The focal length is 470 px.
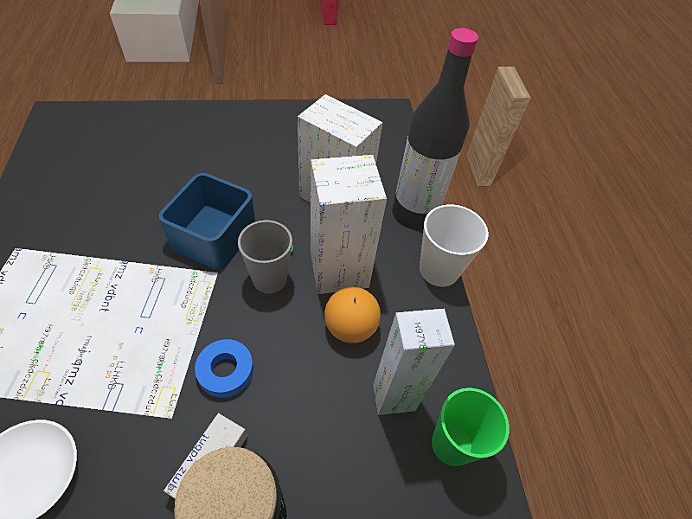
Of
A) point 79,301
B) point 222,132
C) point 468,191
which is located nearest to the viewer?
point 79,301

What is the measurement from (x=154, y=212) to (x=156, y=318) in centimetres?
19.3

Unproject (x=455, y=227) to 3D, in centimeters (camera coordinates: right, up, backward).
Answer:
(15.8, 4.7, -67.2)

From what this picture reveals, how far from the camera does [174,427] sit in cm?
54.7

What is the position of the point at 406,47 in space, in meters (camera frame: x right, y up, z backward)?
(0.298, 1.053, -2.305)

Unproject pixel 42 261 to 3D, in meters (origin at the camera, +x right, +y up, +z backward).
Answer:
(-0.434, -0.003, -0.666)

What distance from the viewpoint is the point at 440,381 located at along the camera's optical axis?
0.60 meters

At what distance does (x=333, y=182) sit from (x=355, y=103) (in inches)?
17.88

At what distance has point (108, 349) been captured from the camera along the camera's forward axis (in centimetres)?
59.7

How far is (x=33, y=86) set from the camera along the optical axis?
1.95 metres

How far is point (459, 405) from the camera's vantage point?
525mm

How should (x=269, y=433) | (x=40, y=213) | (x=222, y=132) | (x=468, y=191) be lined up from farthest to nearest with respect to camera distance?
(x=468, y=191) → (x=222, y=132) → (x=40, y=213) → (x=269, y=433)

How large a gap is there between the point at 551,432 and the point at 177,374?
1.06 metres

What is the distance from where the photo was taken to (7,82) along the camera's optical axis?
6.387 ft

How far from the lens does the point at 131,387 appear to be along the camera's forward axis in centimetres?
57.1

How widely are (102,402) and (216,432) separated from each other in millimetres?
154

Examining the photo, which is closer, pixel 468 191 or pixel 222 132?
pixel 222 132

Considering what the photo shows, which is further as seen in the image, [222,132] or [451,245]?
[222,132]

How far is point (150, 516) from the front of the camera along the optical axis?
493 mm

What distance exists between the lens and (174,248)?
68.5 centimetres

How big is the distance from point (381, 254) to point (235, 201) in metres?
0.24

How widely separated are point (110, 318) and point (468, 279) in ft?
3.77

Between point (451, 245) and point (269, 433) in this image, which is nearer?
point (269, 433)
